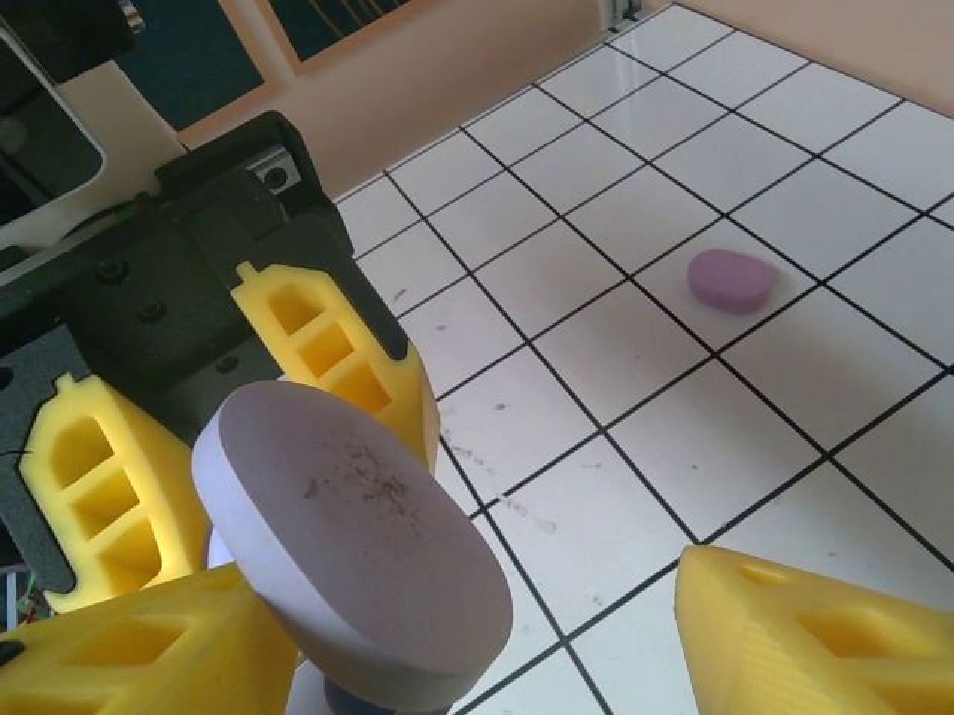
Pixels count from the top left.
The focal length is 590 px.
> Measure how far the small lilac pebble at pixel (731, 282) is from the gripper's fingertips. Answer in cm. Roughly is fine.
About 39 centimetres.
